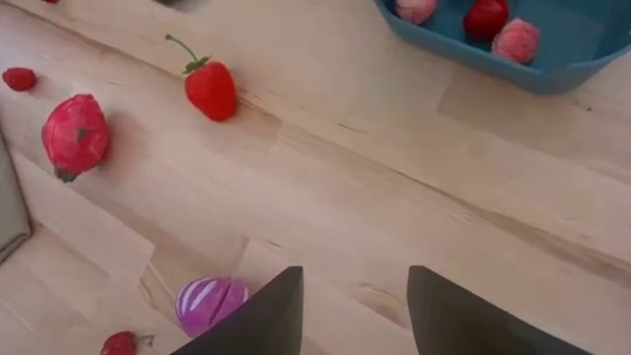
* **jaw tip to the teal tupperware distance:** 23.2 cm
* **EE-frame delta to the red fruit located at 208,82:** 9.8 cm left, 4.7 cm up, 20.4 cm forward
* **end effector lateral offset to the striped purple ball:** 8.6 cm left
